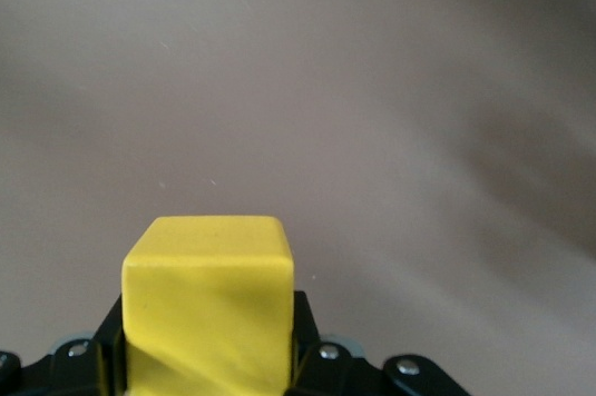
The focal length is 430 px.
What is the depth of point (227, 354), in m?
0.13
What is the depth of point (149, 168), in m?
0.45
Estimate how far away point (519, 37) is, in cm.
42.6
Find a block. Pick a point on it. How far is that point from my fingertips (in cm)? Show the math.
Where the fingertips would meet: at (217, 314), depth: about 16.4 cm
Block: at (206, 280), depth: about 13.1 cm
Ahead = object depth - fingertip depth = 13.1 - 16.4 = -3.3 cm
Right of the fingertips: about -0.1 cm
Down from the fingertips: about -2.2 cm
Total distance = sqrt(ahead^2 + right^2 + down^2) = sqrt((-3.3)^2 + (-0.1)^2 + (-2.2)^2) = 4.0 cm
